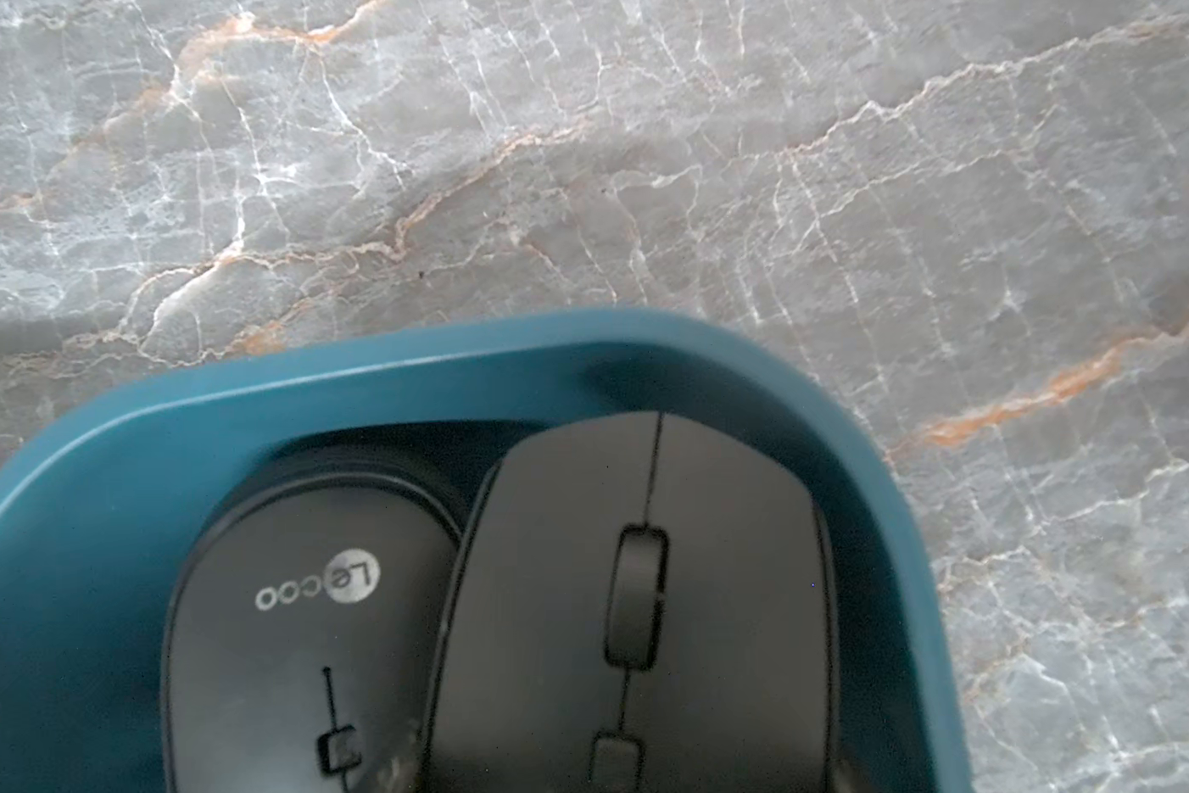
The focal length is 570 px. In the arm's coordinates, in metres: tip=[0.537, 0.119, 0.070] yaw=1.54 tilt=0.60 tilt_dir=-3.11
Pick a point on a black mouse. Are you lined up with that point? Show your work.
Black mouse: at (632, 584)
Spot straight below the gripper: (625, 749)
Offset right in the picture: about 0.002 m
Offset up in the picture: about 0.028 m
Picture right, in the arm's axes = (cos(yaw), sin(yaw)) = (cos(1.54), sin(1.54)) = (0.031, 1.000)
Picture up, in the arm's axes = (-sin(yaw), cos(yaw)) = (-1.000, 0.031)
Move = offset right * picture right + offset up * picture up = 0.002 * (0.031, 1.000) + 0.028 * (-1.000, 0.031) = (-0.028, 0.003) m
New position = tip + move = (0.537, 0.119) + (-0.028, 0.003) = (0.509, 0.122) m
Length of the move = sqrt((-0.028)^2 + 0.003^2) = 0.028 m
Lined up (within 0.02 m)? 0.028 >= 0.02, so no
